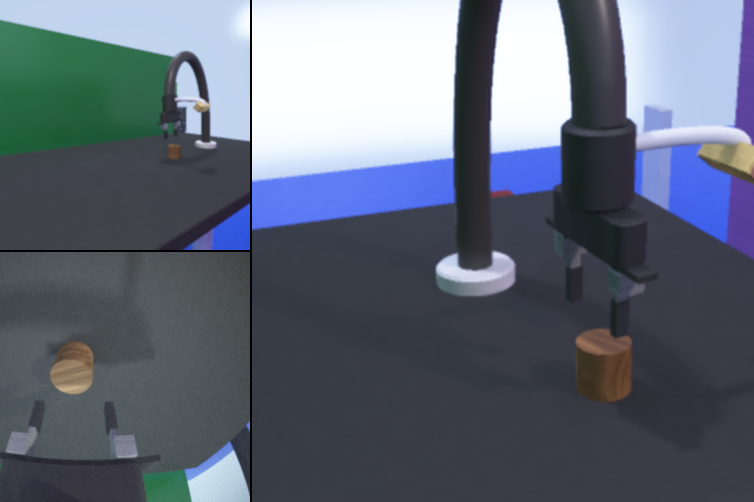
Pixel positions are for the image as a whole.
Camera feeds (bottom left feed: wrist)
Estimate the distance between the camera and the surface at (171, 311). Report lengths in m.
0.177 meters.
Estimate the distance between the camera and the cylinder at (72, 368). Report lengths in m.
0.151 meters.
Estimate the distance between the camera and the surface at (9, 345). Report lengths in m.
0.162 meters.
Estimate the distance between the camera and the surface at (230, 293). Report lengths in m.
0.169 meters.
